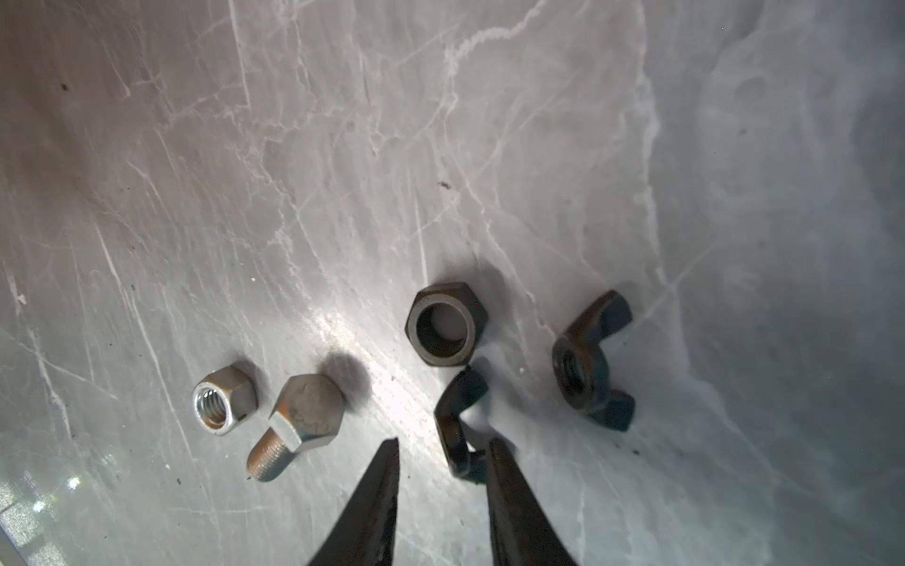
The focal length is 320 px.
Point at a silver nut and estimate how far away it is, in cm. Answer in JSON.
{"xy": [224, 399], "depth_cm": 13.3}
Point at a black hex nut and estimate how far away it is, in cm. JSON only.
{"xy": [448, 299], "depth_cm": 9.7}
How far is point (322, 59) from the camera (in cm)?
11.3
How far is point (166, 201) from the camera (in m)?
0.145
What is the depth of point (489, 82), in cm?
9.8
